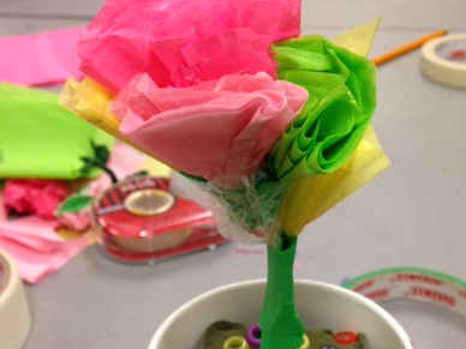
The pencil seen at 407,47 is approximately 0.6 centimeters in width.
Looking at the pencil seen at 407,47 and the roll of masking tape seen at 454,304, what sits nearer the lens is the roll of masking tape.
